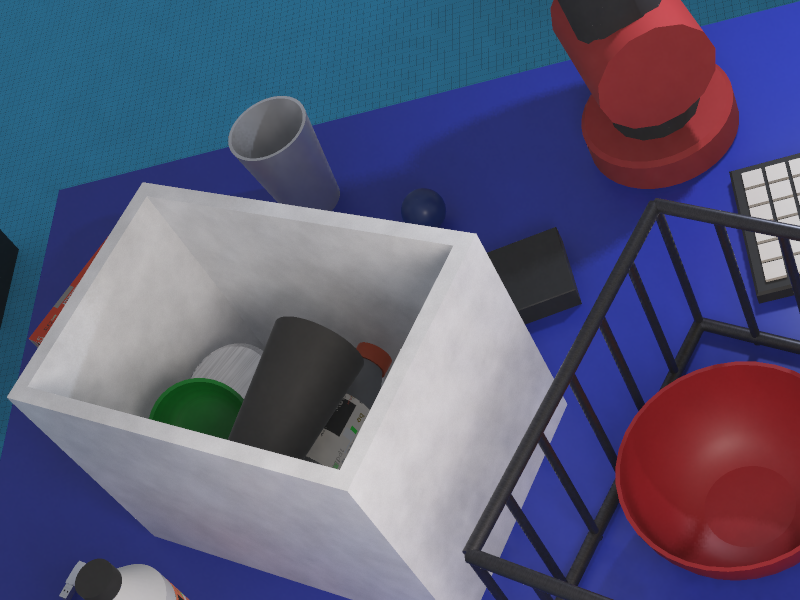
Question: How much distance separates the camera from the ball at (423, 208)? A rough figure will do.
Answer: About 128 centimetres from the camera.

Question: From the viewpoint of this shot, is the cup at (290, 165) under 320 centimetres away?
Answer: Yes

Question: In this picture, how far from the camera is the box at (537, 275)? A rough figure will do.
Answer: I'd say 121 centimetres.

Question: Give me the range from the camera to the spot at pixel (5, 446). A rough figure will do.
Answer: I'd say 135 centimetres.

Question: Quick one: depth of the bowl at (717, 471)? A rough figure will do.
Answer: I'd estimate 107 centimetres.

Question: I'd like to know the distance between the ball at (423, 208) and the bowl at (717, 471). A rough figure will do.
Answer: Around 36 centimetres.

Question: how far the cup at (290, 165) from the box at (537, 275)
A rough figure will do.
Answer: About 25 centimetres.

